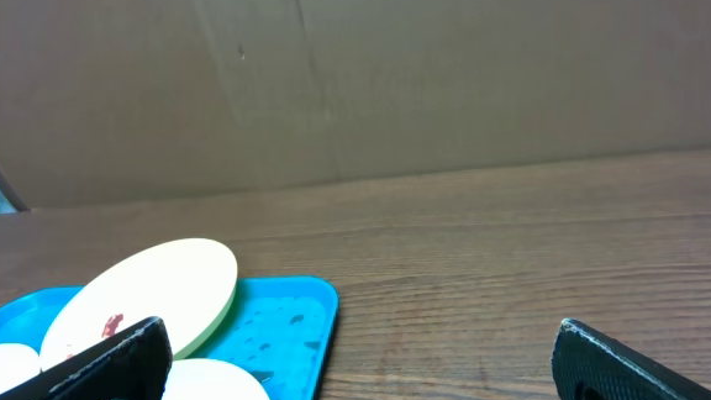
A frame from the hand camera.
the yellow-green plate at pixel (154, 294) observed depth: 440 millimeters
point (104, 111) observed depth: 680 millimeters
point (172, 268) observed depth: 455 millimeters
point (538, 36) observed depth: 502 millimeters
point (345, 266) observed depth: 446 millimeters
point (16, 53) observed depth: 653 millimeters
